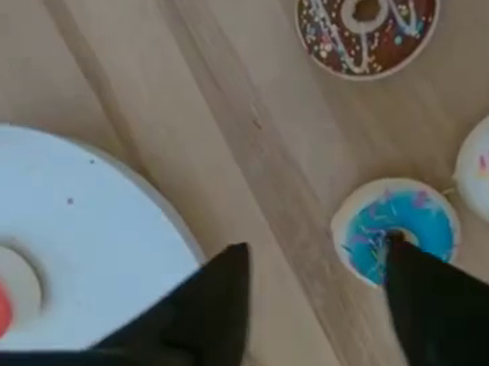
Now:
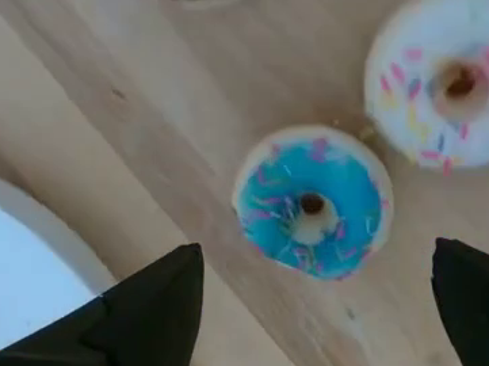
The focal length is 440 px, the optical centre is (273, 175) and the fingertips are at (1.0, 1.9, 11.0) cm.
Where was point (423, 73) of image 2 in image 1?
out of view
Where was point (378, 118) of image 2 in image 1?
[465, 184]
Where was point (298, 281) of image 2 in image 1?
[372, 296]
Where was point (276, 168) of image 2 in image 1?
[386, 207]
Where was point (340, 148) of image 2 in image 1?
[434, 201]
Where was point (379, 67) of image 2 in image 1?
[478, 149]
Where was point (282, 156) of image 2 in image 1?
[391, 199]
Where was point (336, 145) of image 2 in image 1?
[432, 198]
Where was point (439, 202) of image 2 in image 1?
out of view
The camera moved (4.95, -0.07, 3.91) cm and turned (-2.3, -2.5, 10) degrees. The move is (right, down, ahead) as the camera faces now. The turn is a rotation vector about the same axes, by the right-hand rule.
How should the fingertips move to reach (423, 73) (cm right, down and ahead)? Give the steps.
Same point in image 1: out of view, so can't triangulate
Estimated depth ≈ 10.8 cm
Right of the camera = (x − centre x) × depth / focal length = (423 − 273) × 10.8 / 440 = 3.7 cm
Down from the camera = (y − centre y) × depth / focal length = (73 − 175) × 10.8 / 440 = -2.5 cm
From the fingertips = (right, down, depth) − fingertips = (3.7, -2.5, 10.8) − (1.0, 1.9, 11.0) = (2.7, -4.4, -0.2) cm
Between the fingers? no
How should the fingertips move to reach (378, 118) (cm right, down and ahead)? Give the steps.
Same point in image 1: (465, 184)
Lens distortion: small
Corrected for the turn = (465, 184) rotated by (2.3, 2.5, -10) degrees = (486, 131)
Shift in x = 486 − 378 = 108 px
Pixels from centre = 486 − 273 = 213 px
Depth = (focal length × move right − pixels from centre × move ahead) / shift = (440 × 4.95 − 213 × 3.91) / 108 = (2178 − 832.83) / 108 = 1345.17 / 108 = 12.5 cm
Right of the camera = (x − centre x) × depth / focal length = (378 − 273) × 12.5 / 440 = 3.0 cm
Down from the camera = (y − centre y) × depth / focal length = (118 − 175) × 12.5 / 440 = -1.6 cm
From the fingertips = (right, down, depth) − fingertips = (3.0, -1.6, 12.5) − (1.0, 1.9, 11.0) = (2.0, -3.5, 1.5) cm
Between the fingers? no
